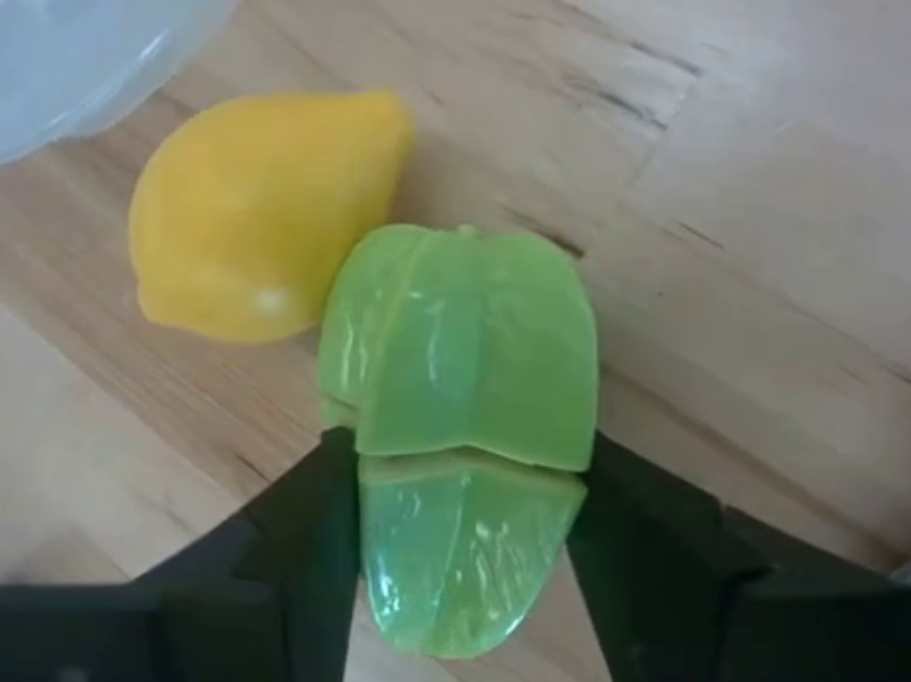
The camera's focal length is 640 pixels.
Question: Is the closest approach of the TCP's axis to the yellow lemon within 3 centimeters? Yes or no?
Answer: no

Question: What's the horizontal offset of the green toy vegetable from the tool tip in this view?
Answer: Maybe 0.3 centimeters left.

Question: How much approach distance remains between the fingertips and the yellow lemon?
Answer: Something like 0.7 centimeters.

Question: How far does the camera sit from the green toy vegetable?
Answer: 8.8 centimeters.

